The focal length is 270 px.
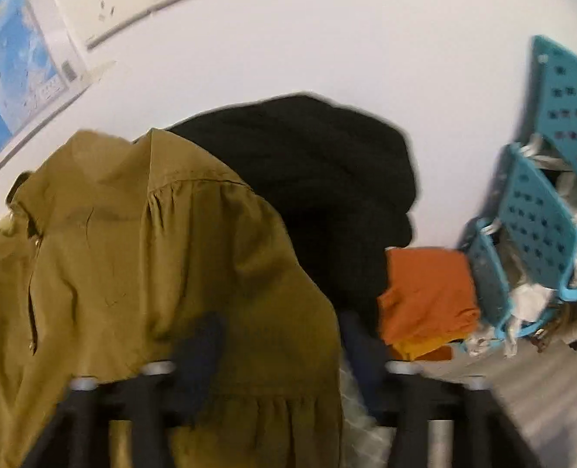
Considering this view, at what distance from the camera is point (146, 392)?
5.7 centimetres

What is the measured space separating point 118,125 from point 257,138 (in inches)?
7.25

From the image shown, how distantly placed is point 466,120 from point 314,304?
1.195 ft

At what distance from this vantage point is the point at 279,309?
0.109m

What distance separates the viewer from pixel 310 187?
0.195 metres

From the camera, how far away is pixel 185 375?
68 millimetres

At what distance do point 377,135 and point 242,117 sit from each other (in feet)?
0.410

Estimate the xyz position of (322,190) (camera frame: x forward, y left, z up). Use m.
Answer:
(0.194, -0.025, 0.032)

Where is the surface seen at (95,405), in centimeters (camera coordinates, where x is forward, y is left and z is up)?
(4.8, 5.3, -4.6)

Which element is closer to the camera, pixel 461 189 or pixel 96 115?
pixel 96 115

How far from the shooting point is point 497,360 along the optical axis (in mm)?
611

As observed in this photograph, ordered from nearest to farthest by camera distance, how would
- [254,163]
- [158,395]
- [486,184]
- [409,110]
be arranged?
[158,395], [254,163], [409,110], [486,184]

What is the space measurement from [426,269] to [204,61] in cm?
55.3

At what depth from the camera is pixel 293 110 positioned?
0.750 feet

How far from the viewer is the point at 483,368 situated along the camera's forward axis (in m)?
0.621

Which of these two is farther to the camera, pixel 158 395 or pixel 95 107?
pixel 95 107

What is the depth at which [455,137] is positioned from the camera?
32.1cm
